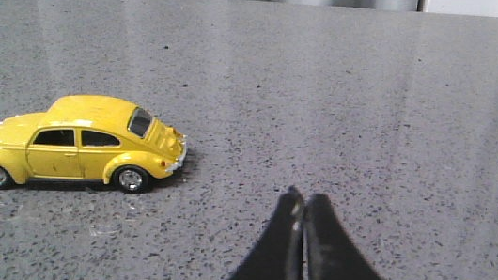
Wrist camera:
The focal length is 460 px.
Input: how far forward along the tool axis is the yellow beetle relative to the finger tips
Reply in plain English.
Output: The fingertips would draw level with the yellow beetle after a forward move of 125 mm.
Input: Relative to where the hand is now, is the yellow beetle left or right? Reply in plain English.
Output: To grasp the yellow beetle, the jaws have to slide left.
